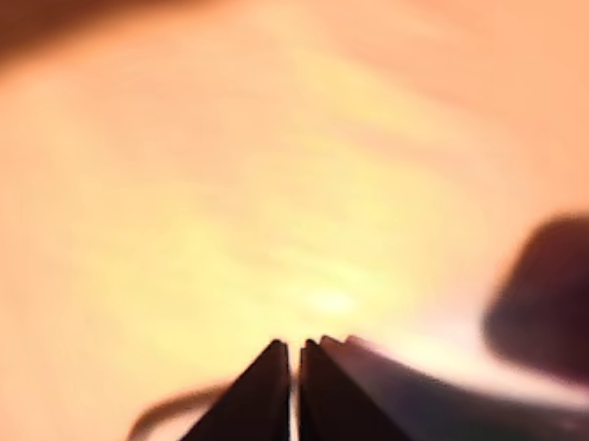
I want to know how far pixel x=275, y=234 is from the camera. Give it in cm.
14.8 cm from the camera.
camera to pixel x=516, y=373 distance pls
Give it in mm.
133 mm from the camera.
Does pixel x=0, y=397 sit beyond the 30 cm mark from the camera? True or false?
False
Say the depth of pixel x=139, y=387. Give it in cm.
Estimated at 15.3 cm.
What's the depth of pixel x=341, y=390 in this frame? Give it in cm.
Pixel x=341, y=390 sits about 11.1 cm away.
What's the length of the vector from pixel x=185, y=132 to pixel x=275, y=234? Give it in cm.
My estimate is 2.8 cm.
